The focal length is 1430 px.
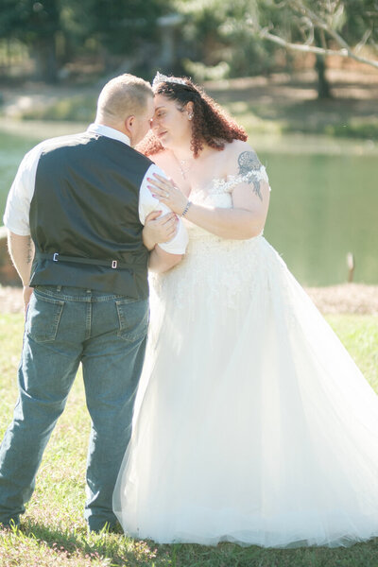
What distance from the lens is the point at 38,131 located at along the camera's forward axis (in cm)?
5576

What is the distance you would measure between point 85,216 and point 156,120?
1.16 m

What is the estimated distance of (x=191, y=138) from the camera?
260 inches

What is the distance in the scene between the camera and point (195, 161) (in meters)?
6.70

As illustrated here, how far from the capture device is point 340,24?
4516 centimetres

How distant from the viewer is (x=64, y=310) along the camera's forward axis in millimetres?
5626

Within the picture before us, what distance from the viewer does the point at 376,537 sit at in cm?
606

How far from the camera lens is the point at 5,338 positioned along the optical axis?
12488 mm

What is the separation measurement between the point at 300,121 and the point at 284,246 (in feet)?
106

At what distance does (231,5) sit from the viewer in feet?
185

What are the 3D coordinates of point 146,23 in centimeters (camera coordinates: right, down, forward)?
(-237, -1438, 7893)

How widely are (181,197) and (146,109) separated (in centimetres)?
47

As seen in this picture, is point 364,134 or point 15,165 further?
point 364,134

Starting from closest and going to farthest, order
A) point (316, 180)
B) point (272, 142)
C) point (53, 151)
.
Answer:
point (53, 151), point (316, 180), point (272, 142)

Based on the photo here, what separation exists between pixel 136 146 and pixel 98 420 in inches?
71.1

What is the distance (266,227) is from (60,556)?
79.4ft

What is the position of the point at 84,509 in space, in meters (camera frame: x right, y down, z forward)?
(-0.46, 0.99, 6.27)

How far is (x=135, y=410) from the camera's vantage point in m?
6.39

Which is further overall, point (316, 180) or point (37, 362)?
point (316, 180)

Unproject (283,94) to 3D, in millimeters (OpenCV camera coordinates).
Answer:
(4632, -9240, 69698)

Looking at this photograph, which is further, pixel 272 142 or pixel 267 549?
pixel 272 142

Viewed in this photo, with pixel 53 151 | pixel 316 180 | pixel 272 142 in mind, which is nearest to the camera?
pixel 53 151

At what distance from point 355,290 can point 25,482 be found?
13376 millimetres
